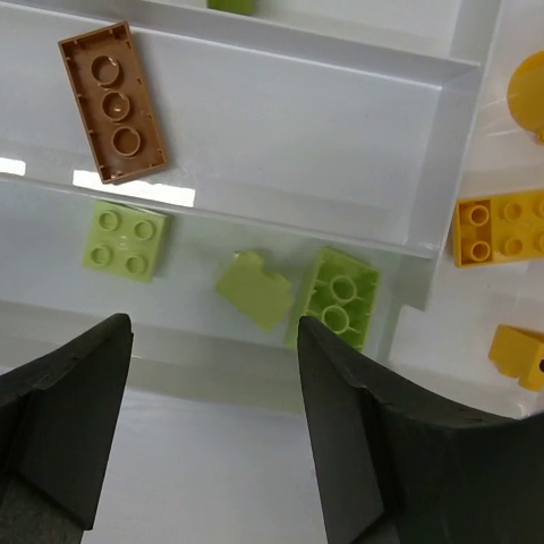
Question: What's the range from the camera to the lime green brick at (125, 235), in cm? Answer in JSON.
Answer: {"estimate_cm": 20.2}

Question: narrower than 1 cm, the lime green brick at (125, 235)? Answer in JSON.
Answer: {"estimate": false}

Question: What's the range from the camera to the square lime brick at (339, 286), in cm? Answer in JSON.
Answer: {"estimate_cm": 20.4}

